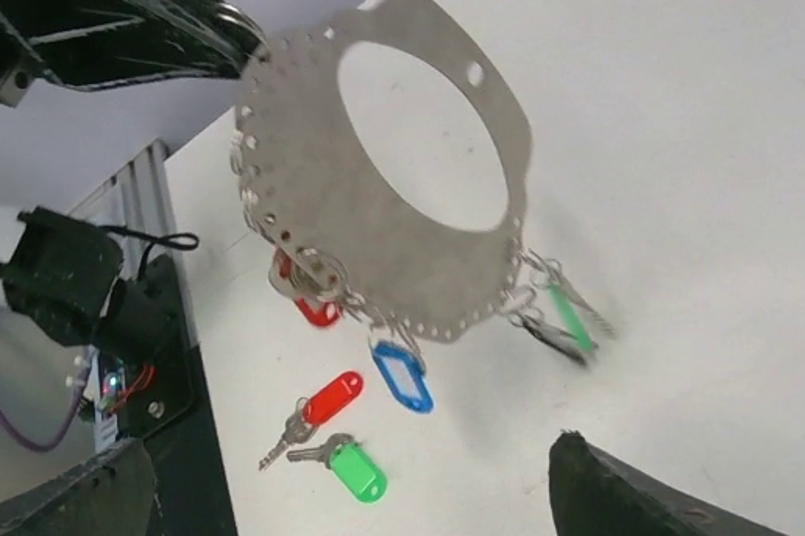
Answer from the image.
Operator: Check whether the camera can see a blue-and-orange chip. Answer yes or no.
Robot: No
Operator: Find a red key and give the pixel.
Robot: 329,399
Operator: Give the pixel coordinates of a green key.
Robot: 358,469
